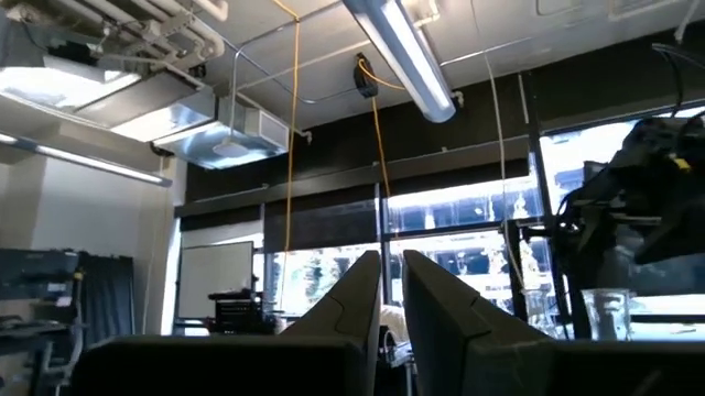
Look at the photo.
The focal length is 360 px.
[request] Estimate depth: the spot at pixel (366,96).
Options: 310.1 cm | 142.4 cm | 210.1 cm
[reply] 310.1 cm
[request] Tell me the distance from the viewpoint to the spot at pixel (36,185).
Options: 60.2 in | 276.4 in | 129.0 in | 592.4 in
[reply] 129.0 in
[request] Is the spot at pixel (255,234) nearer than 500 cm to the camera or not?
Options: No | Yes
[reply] Yes
